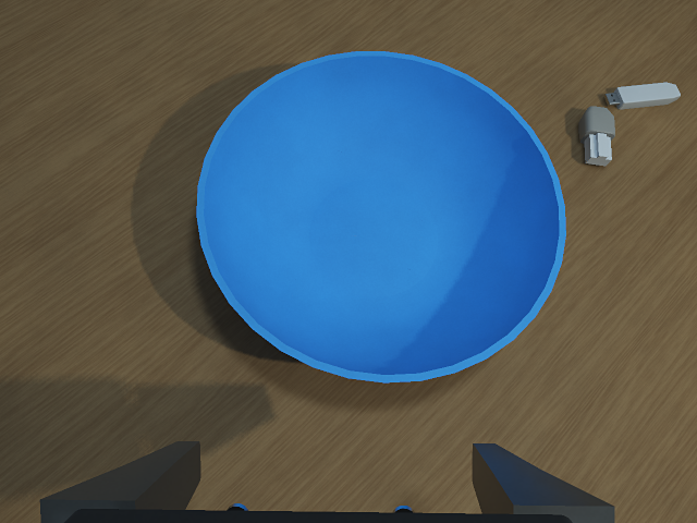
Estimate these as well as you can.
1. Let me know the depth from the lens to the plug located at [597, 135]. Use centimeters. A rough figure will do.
30cm
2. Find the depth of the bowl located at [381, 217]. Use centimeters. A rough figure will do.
28cm
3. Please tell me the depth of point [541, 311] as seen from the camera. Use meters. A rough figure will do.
0.27m
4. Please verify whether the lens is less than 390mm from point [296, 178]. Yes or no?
Yes
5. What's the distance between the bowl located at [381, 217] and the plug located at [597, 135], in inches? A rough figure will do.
5in
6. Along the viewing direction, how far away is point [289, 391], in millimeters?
251mm
